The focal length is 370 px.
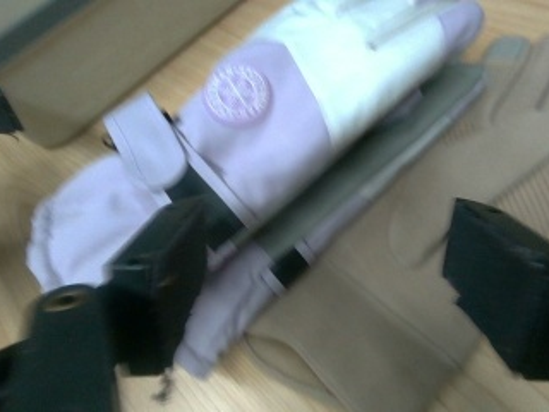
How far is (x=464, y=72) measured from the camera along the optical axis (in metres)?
0.198

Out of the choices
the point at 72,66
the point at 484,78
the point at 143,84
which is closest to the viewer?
the point at 484,78

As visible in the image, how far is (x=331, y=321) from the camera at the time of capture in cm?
17.7

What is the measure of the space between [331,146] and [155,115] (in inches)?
3.11

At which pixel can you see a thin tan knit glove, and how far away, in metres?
(405, 284), 0.176 metres

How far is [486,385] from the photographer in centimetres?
14.7

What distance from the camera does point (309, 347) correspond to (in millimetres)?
173

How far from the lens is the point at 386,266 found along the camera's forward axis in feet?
0.598

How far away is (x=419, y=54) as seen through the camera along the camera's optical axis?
0.162 metres

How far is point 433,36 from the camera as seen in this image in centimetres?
16.3

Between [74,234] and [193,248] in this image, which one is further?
[74,234]

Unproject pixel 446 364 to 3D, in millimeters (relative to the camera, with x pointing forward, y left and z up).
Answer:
(155, -73, -67)

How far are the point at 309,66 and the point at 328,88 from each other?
14 millimetres

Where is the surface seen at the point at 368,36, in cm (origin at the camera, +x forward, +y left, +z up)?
(16.5, -4.2, 7.6)

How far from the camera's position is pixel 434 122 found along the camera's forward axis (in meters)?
0.187

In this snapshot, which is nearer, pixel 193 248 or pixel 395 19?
pixel 193 248

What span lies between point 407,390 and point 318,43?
15.6 cm
